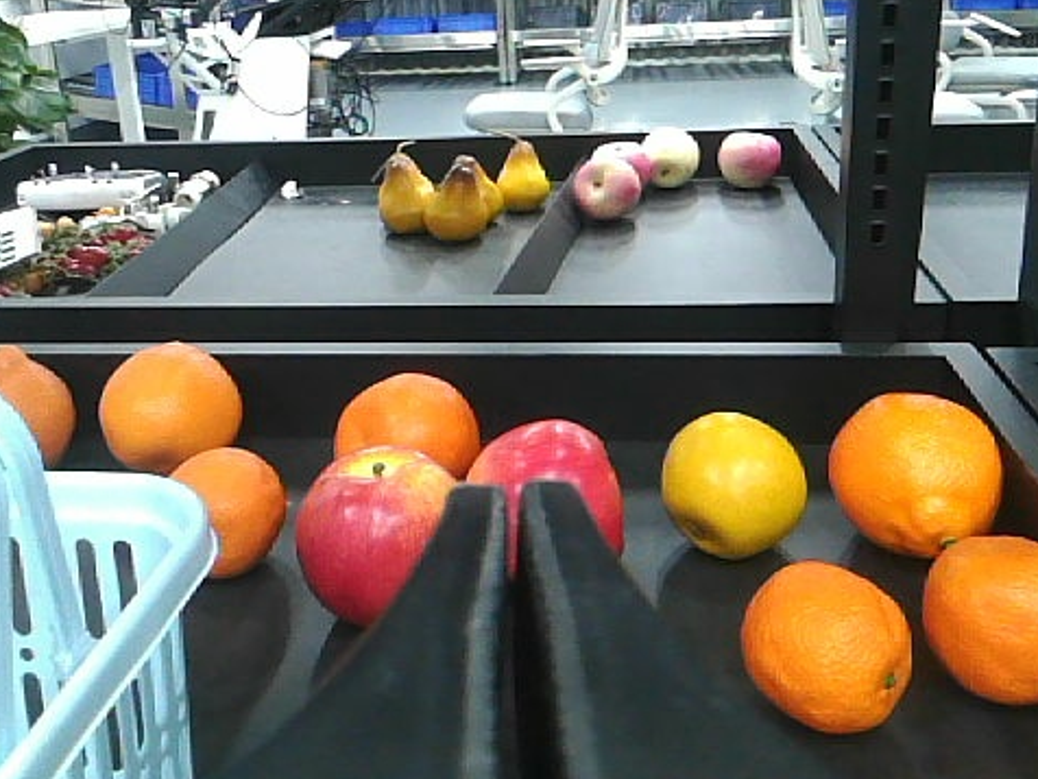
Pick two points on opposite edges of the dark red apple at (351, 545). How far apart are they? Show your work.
True size ≈ 8.9 cm
Edges: (320, 598), (408, 450)
Size in the image = √((408 − 320)² + (598 − 450)²) = 172 px
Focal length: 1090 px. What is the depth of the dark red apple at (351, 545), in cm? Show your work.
Depth = focal length × true size / size in the image = 1090 × 8.9 / 172 = 56.4 cm
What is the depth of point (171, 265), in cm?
118.1
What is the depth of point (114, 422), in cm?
72.0
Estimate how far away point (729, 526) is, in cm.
59.7
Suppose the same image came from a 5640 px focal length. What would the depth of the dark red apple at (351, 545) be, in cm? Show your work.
Depth = focal length × true size / size in the image = 5640 × 8.9 / 172 = 291.8 cm
